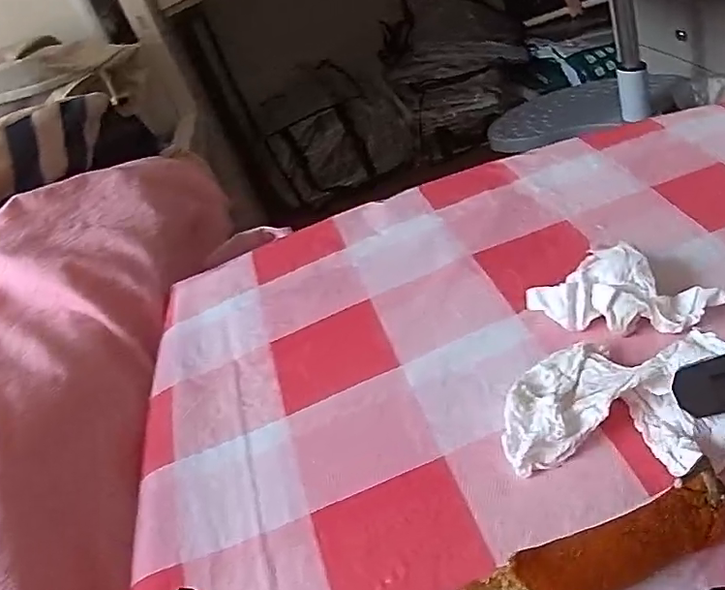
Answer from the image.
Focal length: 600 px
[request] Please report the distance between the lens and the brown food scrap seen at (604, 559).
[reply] 0.153 m
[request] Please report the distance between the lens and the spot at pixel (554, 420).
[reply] 0.210 m
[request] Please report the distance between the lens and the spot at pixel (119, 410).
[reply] 0.291 m
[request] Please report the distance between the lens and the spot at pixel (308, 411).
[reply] 0.262 m
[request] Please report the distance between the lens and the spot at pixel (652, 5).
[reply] 0.997 m
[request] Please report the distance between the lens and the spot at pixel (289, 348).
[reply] 0.302 m
